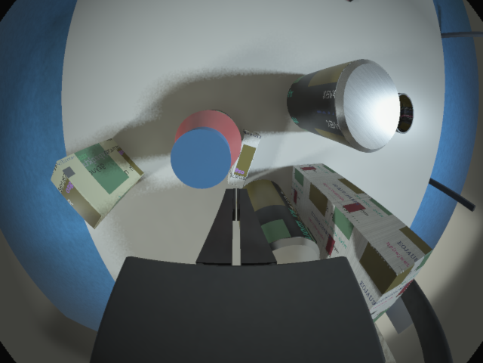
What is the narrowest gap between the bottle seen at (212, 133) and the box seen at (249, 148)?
0.9 cm

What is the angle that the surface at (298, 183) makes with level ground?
90°

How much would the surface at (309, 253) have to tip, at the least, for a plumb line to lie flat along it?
90°

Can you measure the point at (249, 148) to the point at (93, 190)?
16.6 cm

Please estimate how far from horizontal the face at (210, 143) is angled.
0°

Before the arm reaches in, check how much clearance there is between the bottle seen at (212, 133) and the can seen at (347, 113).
6.6 cm

